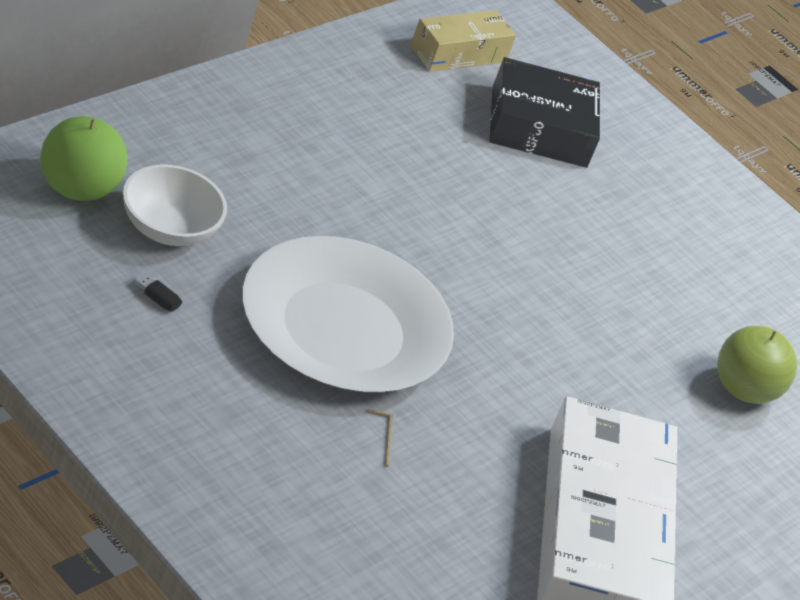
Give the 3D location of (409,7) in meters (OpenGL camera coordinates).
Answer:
(0.009, 0.280, -2.165)

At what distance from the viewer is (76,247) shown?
1.80m

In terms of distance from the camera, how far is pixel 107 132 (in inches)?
71.51

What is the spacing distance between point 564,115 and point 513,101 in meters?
0.05

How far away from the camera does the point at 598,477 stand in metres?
1.72

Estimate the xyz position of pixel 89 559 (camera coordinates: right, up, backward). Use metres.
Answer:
(-0.332, -0.277, -2.415)

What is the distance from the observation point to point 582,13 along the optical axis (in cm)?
341.8

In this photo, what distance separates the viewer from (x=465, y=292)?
6.204 ft

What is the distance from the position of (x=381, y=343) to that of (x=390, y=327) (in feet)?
0.07

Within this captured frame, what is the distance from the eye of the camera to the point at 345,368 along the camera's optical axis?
178.1cm

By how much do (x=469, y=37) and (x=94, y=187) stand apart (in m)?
0.45

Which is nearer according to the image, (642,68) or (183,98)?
(183,98)

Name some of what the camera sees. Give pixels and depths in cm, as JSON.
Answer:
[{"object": "box", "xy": [462, 40], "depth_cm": 209.0}, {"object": "plug", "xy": [159, 292], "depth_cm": 177.7}]

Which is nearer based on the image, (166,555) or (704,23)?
(166,555)

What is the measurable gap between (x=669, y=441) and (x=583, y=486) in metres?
0.10

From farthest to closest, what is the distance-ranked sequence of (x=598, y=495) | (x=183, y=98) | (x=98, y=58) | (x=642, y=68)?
1. (x=642, y=68)
2. (x=98, y=58)
3. (x=183, y=98)
4. (x=598, y=495)

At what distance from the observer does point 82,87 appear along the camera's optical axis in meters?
2.48

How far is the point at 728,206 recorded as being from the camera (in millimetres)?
2076
